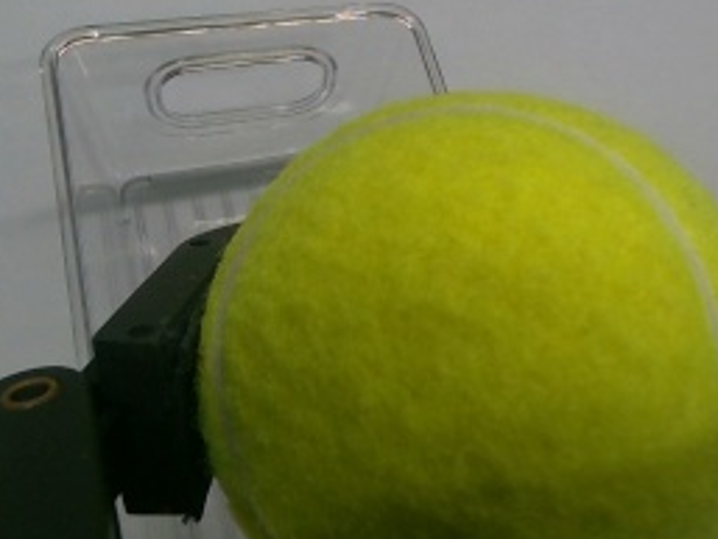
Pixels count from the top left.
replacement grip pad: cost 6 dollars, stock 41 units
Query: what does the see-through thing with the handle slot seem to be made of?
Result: clear plastic
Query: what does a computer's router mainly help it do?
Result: connect to a network
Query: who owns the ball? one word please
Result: unknown
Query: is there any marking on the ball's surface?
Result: yes, a pale curved seam line runs around it.
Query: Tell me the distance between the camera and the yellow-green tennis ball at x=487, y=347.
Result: Roughly 2.2 inches from the viewpoint.
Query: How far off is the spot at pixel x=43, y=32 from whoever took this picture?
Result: The camera is 9.8 inches from the spot at pixel x=43, y=32.
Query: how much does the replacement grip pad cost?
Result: 6 dollars
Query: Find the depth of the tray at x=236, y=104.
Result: Roughly 9.6 inches.
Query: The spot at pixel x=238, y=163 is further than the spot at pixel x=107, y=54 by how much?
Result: The spot at pixel x=238, y=163 is 2.7 inches farther back.
